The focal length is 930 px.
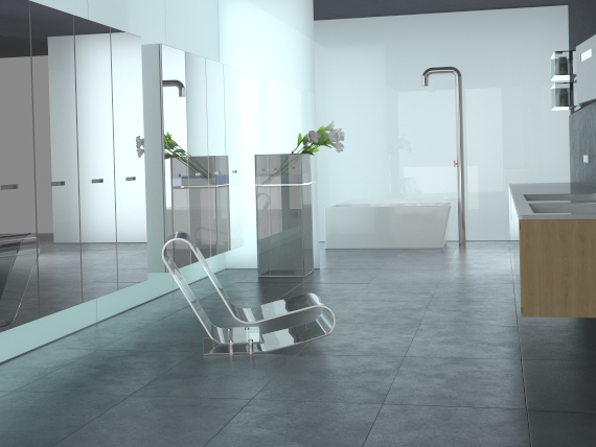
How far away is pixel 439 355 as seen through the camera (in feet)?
21.9

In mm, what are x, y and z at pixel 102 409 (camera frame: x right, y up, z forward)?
(-1130, -1078, 5412)

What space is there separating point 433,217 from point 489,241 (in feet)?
4.67

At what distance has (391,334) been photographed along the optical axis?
24.5 feet

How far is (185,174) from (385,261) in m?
4.06

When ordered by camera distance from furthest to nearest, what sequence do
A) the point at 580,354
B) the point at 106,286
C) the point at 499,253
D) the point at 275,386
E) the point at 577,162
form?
the point at 499,253 > the point at 577,162 > the point at 106,286 > the point at 580,354 > the point at 275,386

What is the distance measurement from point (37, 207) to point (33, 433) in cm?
196

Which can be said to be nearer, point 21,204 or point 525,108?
point 21,204

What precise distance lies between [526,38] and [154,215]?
27.3 ft

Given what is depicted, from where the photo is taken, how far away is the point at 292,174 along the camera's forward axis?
36.5 feet

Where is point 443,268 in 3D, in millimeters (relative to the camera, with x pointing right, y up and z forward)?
(1823, -564, 11681)

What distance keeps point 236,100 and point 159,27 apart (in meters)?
1.77

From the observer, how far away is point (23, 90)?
20.5 ft

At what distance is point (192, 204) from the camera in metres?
9.71

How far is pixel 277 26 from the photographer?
38.8ft

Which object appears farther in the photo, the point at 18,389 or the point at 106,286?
the point at 106,286

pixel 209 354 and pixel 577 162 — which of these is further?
pixel 577 162

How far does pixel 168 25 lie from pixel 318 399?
586cm

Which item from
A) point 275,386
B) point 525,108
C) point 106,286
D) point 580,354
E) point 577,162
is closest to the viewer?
point 275,386

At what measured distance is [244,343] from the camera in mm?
6851

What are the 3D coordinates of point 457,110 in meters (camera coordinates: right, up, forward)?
(2.49, 1.78, 14.45)

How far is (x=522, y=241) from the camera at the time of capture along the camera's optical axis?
510 centimetres

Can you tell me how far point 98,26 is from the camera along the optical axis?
24.4 ft
